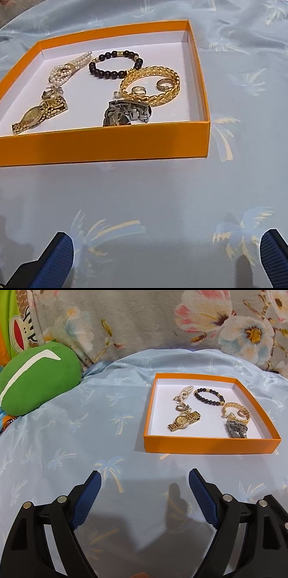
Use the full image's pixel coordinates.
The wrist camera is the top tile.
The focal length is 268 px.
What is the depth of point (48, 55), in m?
0.32
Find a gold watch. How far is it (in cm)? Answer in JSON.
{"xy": [39, 115], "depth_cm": 22.4}
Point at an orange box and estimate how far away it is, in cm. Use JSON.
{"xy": [88, 144], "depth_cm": 17.6}
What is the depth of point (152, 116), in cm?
22.0
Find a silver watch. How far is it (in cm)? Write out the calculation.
Location: (127, 115)
Opposite edges: (104, 112), (151, 110)
Size in the image = √((151 - 104)² + (112 - 110)²) = 47 px
Real size ≈ 3.9 cm
Depth = focal length × real size / size in the image = 268 × 3.9 / 47 = 22.2 cm
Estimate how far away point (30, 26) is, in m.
0.37
